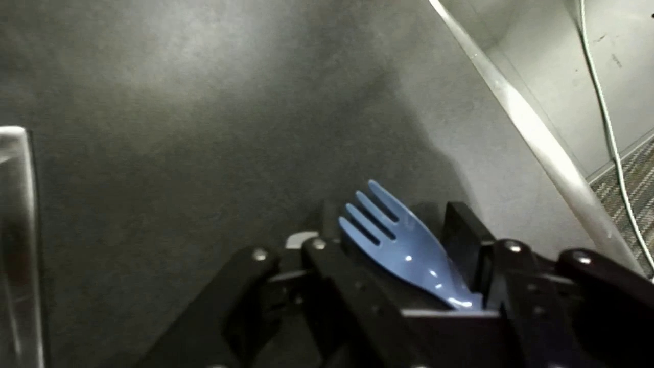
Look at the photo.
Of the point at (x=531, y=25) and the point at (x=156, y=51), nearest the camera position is the point at (x=156, y=51).
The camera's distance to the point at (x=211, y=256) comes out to 0.165 metres.
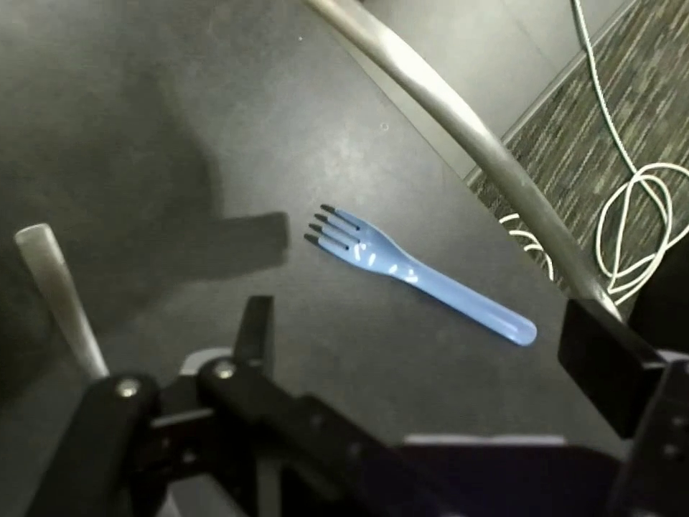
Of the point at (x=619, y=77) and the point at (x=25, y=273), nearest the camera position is the point at (x=25, y=273).
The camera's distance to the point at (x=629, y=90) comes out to 1.341 metres.
